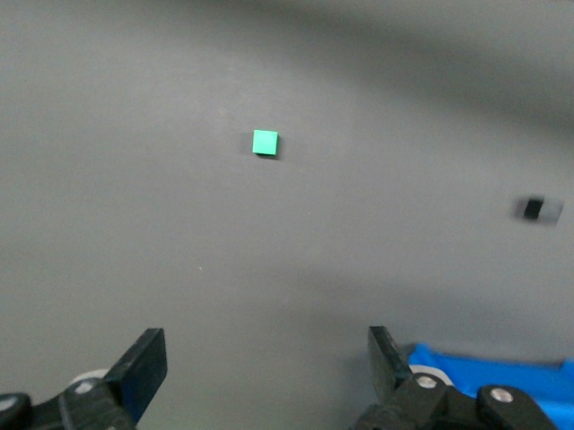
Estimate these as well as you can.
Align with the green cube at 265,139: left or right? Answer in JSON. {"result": "left"}
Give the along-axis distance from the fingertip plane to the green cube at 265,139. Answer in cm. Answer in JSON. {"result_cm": 39.2}
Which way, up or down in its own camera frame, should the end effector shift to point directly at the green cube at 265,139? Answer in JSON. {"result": "up"}
